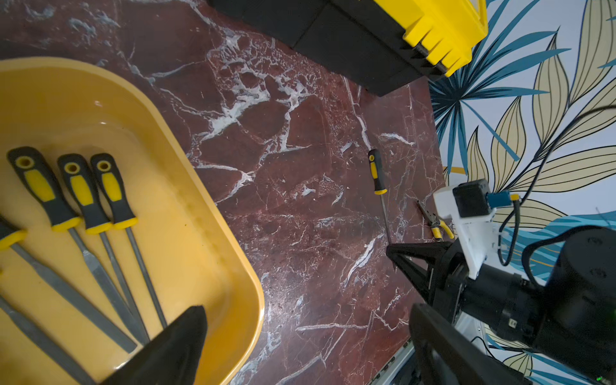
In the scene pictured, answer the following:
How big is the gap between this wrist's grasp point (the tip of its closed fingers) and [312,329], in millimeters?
242

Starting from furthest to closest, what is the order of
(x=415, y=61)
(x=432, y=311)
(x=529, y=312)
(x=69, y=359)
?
1. (x=415, y=61)
2. (x=529, y=312)
3. (x=69, y=359)
4. (x=432, y=311)

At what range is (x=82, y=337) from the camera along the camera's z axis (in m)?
0.171

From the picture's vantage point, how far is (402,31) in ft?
0.866

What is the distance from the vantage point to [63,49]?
7.26 inches

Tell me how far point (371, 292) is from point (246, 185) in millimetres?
276

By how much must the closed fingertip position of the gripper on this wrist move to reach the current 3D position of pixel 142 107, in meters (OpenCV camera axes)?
(-0.125, -0.110, 0.069)

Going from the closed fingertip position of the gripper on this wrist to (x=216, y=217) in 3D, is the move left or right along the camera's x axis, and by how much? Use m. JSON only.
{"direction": "left", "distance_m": 0.076}

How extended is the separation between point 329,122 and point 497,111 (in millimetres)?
460

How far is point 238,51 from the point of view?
0.906 feet

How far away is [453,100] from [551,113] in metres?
0.193

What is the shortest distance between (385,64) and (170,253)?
1.242ft

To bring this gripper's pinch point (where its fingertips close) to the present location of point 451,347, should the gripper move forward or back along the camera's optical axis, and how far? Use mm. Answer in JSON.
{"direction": "back", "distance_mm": 26}

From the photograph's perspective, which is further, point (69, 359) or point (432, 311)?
point (69, 359)

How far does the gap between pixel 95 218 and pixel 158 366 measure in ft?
0.552

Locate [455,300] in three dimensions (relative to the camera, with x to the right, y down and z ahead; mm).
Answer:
(151, 105, 221)

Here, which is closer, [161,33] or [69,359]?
[69,359]

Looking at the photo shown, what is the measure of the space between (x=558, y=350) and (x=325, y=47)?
39.8 centimetres

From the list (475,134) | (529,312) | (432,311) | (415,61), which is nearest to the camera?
(432,311)

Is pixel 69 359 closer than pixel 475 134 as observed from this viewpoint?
Yes

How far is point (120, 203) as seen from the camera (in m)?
0.184

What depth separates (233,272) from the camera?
222 millimetres

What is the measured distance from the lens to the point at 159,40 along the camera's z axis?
226mm

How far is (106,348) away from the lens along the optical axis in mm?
179

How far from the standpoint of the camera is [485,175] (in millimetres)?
565

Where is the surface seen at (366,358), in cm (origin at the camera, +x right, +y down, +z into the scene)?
(9.6, 25.7, 35.3)

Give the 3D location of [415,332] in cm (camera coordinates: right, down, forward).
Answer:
(4.6, 5.7, 9.2)
